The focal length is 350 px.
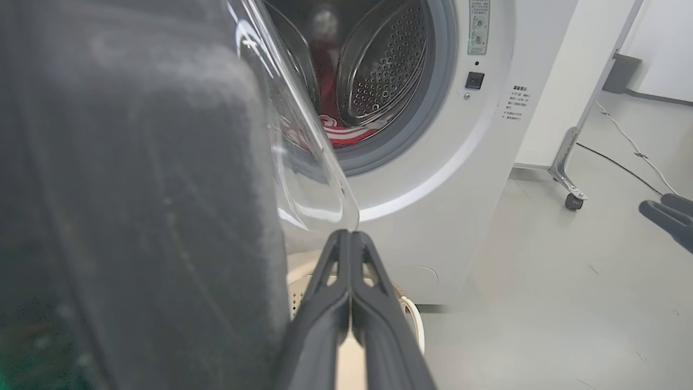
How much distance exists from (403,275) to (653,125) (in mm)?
2594

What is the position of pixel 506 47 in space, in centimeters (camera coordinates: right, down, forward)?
(19.7, -18.0, 42.0)

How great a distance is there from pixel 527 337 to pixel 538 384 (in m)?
0.101

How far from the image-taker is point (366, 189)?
20.79 inches

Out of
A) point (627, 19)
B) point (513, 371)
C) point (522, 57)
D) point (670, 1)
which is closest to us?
point (522, 57)

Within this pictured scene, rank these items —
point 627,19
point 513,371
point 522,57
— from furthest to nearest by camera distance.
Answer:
1. point 627,19
2. point 513,371
3. point 522,57

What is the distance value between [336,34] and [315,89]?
0.125m

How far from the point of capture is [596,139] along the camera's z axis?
1.776m

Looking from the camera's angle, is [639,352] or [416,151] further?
[639,352]

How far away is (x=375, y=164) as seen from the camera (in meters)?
0.503

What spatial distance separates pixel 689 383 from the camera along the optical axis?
0.605 metres

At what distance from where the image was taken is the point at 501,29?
16.27 inches

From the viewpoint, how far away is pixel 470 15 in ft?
1.337

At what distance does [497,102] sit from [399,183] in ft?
0.574

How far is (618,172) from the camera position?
1.459 m

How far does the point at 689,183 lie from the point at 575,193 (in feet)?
2.753

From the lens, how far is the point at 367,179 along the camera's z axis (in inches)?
20.47

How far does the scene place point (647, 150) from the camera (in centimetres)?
173.5

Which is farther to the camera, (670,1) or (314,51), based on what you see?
(670,1)

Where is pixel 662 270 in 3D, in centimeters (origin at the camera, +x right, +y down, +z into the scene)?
(88.7, 21.1, 90.4)

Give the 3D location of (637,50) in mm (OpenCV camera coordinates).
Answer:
(2355, -1176, 2683)

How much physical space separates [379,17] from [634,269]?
936mm

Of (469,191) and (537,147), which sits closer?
(469,191)
